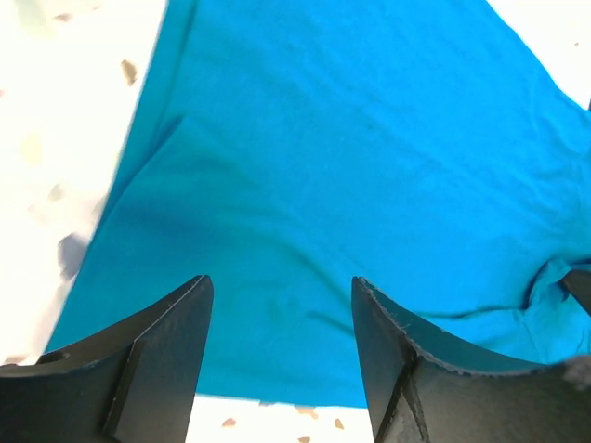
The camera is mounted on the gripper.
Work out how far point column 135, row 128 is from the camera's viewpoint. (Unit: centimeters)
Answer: Roughly 17.6 centimeters from the viewpoint.
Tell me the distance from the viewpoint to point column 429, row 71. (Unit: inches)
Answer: That's 9.9 inches.
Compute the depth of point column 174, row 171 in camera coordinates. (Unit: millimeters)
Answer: Somewhere near 187 millimeters.
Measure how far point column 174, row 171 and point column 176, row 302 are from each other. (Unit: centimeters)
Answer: ~9.5 centimeters
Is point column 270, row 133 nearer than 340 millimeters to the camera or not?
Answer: Yes
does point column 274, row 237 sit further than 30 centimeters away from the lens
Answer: No
